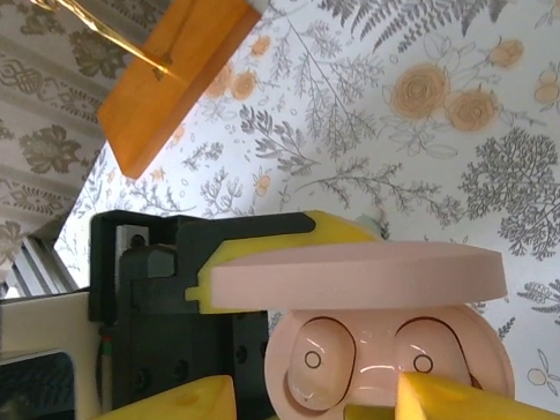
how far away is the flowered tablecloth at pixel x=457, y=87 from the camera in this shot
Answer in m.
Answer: Approximately 0.285 metres
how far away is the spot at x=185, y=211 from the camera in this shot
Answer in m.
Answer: Approximately 0.427 metres
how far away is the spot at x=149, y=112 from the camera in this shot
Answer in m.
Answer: Approximately 0.479 metres
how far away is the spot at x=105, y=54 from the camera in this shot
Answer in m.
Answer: Approximately 0.596 metres
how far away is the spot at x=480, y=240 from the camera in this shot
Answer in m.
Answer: Approximately 0.252 metres
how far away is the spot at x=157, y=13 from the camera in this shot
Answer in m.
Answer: Approximately 0.613 metres
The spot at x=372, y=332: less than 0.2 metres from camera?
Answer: Yes
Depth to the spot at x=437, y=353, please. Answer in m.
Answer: Approximately 0.091 metres
